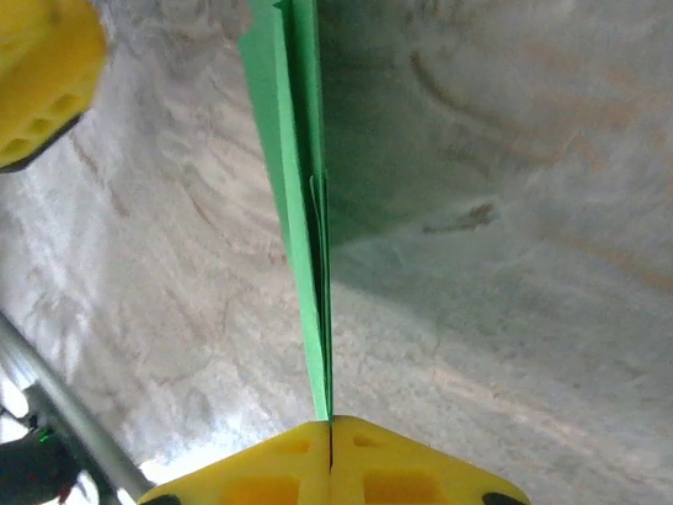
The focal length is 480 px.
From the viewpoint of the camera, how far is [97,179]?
1.042 ft

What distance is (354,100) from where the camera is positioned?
157 mm

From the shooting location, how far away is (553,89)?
11.4cm

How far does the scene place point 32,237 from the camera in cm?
44.3

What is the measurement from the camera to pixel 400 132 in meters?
0.146

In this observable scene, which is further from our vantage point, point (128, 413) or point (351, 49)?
point (128, 413)

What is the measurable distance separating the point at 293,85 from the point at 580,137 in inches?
2.75

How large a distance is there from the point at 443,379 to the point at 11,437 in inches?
23.11

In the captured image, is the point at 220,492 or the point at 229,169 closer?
the point at 220,492

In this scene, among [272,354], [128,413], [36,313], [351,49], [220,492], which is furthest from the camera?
[36,313]

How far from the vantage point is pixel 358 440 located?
8.1 cm

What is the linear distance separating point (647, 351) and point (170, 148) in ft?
0.722

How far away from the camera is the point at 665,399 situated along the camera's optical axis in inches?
4.07

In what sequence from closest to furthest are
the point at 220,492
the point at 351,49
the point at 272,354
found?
the point at 220,492 < the point at 351,49 < the point at 272,354

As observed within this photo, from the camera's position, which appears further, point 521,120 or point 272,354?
point 272,354

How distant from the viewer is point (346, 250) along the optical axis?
0.543 ft

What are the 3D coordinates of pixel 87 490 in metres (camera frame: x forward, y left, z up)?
(0.369, 0.196, -0.188)

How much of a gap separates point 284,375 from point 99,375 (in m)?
0.223

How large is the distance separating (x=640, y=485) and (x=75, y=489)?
1.401 ft

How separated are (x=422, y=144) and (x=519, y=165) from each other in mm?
30

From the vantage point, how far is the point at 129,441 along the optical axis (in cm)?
31.9

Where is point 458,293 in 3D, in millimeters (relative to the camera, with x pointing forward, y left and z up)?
(137, -34, -12)

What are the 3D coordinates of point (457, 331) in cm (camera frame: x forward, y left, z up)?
(13.8, -3.4, -2.3)
